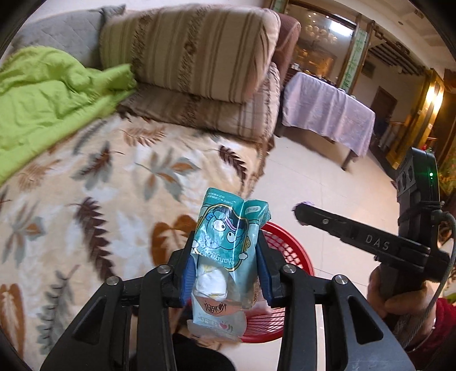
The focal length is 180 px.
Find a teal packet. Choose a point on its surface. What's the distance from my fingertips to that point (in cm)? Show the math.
Where the fingertips would meet: at (226, 235), depth: about 13.1 cm
Teal packet: at (230, 222), depth: about 11.1 cm
Ahead = object depth - fingertip depth = 11.1 - 13.1 = -2.0 cm
Right of the fingertips: about 0.2 cm
Down from the fingertips: about -1.4 cm
Total distance = sqrt(ahead^2 + right^2 + down^2) = sqrt((-2.0)^2 + 0.2^2 + (-1.4)^2) = 2.4 cm
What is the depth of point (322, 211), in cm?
15.3
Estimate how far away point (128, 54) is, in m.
0.474
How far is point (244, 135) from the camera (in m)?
0.521
